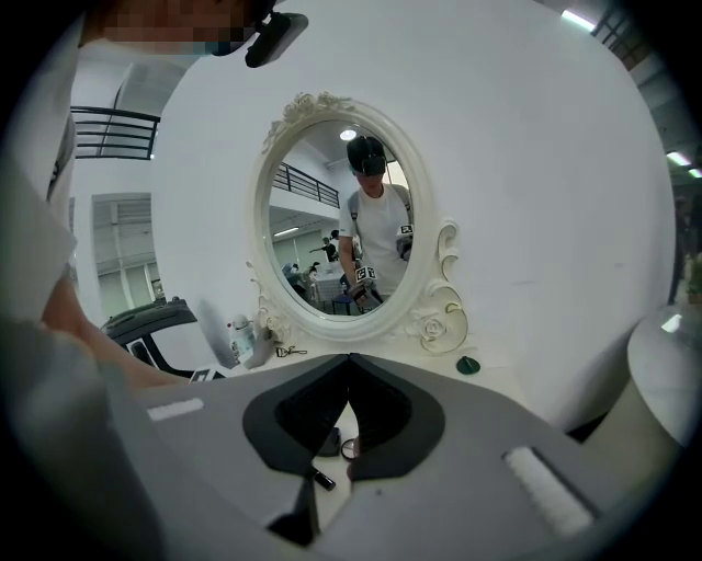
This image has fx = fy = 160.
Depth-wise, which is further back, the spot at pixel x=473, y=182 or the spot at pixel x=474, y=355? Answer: spot at pixel x=474, y=355
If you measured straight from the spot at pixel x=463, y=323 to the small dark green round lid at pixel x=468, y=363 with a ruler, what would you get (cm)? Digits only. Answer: 9.6
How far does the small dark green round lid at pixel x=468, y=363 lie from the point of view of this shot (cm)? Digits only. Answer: 31.3
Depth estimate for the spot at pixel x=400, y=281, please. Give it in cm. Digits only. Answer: 38.8
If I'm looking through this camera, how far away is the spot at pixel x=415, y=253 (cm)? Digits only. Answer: 33.7
